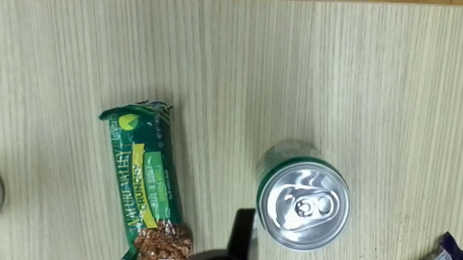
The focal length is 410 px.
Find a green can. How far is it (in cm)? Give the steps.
Location: (303, 195)
Edge pixels: (257, 195), (349, 195)
Apparent span = 349 − 257 = 92 px
Physical span ≈ 5.3 cm
Depth = focal length × physical span / apparent span = 410 × 5.3 / 92 = 23.6 cm
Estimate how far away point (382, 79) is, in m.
0.327
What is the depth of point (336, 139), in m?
0.335
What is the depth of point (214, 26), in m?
0.311
